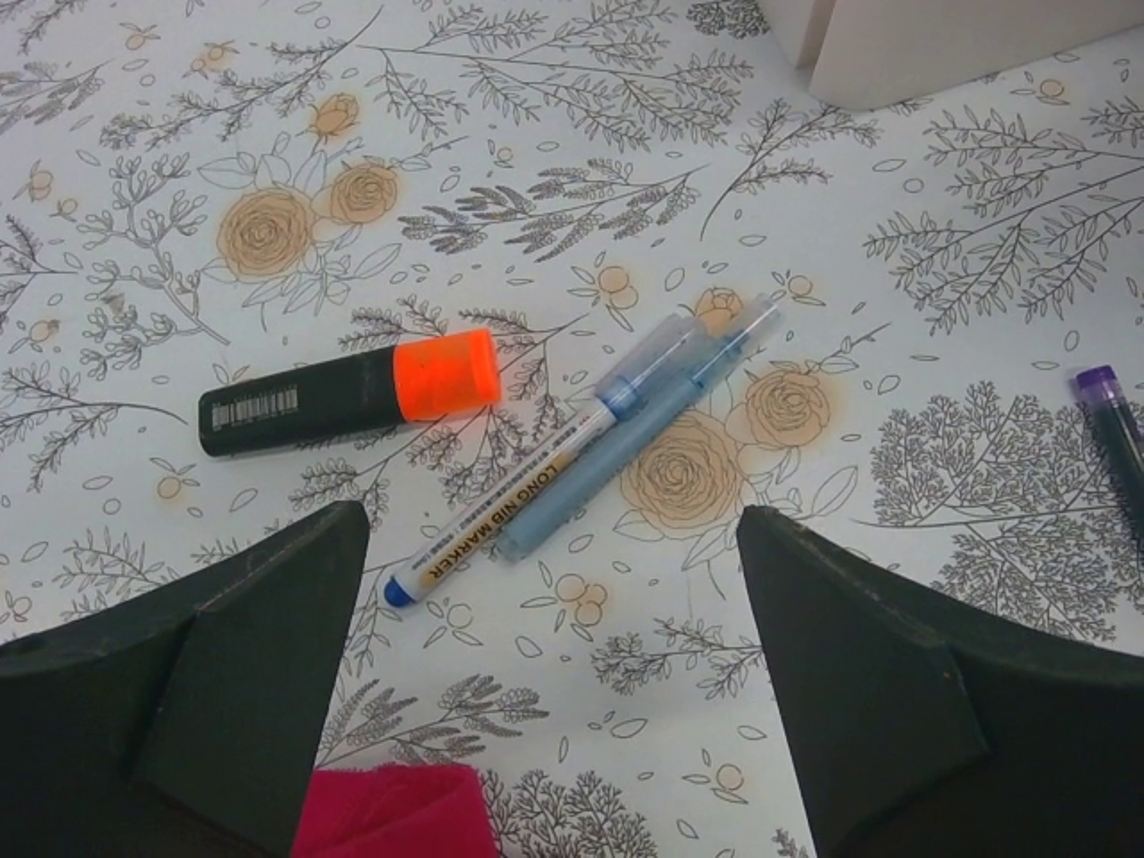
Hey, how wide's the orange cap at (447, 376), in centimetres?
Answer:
Around 3.3cm, I'd say.
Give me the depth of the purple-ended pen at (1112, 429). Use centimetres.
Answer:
20.9cm or so.
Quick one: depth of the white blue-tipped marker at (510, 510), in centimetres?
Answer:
I'd estimate 22.3cm.
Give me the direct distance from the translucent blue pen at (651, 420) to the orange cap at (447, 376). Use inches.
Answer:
I get 2.7in.
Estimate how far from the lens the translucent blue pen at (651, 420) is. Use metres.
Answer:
The camera is 0.223m from the translucent blue pen at (651, 420).
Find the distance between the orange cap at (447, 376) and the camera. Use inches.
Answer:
About 9.0in from the camera.
